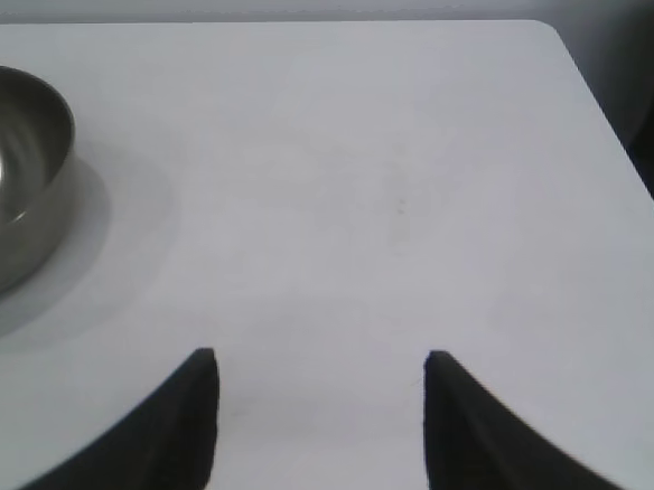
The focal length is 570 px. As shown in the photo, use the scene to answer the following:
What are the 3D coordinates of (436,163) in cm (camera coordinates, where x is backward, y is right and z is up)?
(-49.2, 9.4, 7.0)

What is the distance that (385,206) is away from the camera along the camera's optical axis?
458 mm

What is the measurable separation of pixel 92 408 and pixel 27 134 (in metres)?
0.235

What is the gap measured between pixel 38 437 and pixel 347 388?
18.0cm

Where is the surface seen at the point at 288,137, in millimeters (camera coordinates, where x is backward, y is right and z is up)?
(-518, -35, 98)

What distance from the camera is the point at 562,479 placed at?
0.251 feet

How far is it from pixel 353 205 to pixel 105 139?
23.5cm

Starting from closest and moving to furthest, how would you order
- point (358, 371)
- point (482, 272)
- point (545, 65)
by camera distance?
1. point (358, 371)
2. point (482, 272)
3. point (545, 65)

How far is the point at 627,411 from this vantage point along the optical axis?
343 mm

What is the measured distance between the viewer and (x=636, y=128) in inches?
31.91

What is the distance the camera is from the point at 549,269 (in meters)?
0.414

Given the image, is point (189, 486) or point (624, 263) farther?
point (624, 263)

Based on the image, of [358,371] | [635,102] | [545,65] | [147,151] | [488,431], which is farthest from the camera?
[635,102]

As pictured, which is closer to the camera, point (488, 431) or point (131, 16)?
point (488, 431)

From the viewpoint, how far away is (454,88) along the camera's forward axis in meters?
0.566

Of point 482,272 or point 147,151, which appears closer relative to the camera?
point 482,272

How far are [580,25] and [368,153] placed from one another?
38.3cm

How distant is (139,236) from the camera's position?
0.436 m

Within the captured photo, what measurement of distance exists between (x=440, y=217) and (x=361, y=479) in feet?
0.694

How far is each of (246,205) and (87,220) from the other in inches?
4.83

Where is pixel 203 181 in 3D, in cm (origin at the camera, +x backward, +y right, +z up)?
(-47.8, -10.3, 5.3)

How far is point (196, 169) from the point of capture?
48.8cm

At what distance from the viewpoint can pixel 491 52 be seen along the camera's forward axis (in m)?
0.609
